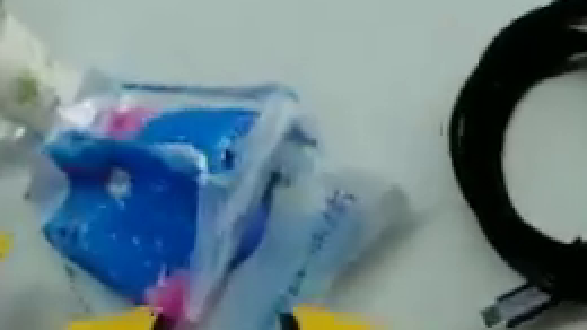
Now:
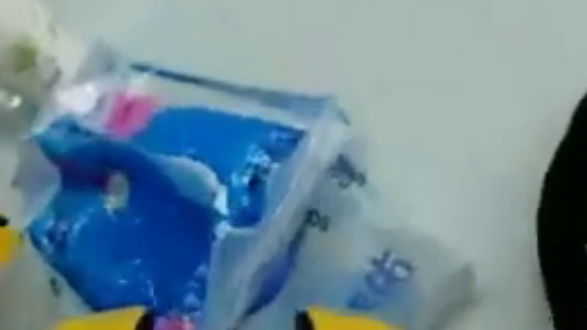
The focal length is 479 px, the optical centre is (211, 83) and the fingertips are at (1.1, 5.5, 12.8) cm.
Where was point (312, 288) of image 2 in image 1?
[282, 232]
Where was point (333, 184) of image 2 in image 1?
[290, 149]
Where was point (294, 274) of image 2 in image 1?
[268, 225]
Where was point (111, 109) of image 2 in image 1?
[108, 121]
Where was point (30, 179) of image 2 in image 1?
[42, 189]
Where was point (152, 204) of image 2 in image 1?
[150, 186]
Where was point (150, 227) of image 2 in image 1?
[149, 205]
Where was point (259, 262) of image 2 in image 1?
[237, 212]
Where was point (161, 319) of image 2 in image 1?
[163, 281]
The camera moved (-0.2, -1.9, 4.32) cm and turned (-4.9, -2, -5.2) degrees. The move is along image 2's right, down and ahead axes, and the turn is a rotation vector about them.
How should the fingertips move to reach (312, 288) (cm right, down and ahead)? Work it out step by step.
Match in image 1: (282, 232)
Lens distortion: too large to triangulate
Estimated depth: about 13.6 cm
Right of the camera: about 3.1 cm
Down from the camera: about 6.3 cm
Offset = (right, down, depth) - fingertips = (3.1, 6.3, 13.6) - (1.1, 5.5, 12.8) = (2.0, 0.8, 0.8) cm
Between the fingers? maybe
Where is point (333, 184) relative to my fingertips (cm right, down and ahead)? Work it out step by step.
Match in image 1: (290, 149)
Lens distortion: small
Corrected for the turn = (290, 149) rotated by (4.9, 2, 5.2) degrees = (302, 116)
Disparity in y = 116 - 184 = -68 px
Pixels from centre = 116 - 83 = 33 px
Depth = (focal length * move down - pixels from centre * move ahead) / disparity = (479 * (-1.9) - 33 * 4.32) / (-68) = (-910.1 - 142.56) / (-68) = -1052.66 / (-68) = 15.5 cm
Right of the camera: about 4.0 cm
Down from the camera: about 3.4 cm
Offset = (right, down, depth) - fingertips = (4.0, 3.4, 15.5) - (1.1, 5.5, 12.8) = (2.9, -2.1, 2.7) cm
Between the fingers? no
